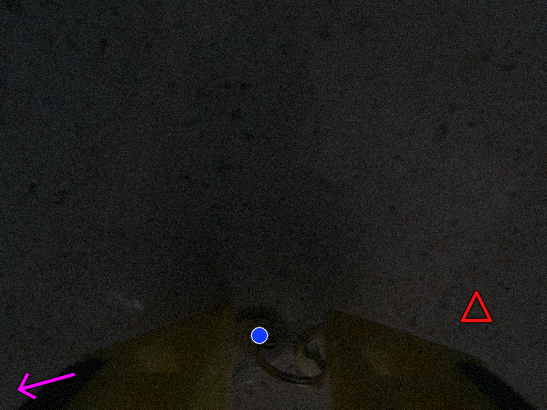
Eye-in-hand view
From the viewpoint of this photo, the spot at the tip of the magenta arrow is 10 centimetres away.
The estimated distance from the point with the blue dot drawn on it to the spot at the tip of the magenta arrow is 7 centimetres.
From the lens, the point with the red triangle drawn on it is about 10 centimetres away.
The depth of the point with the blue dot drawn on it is 10 centimetres.
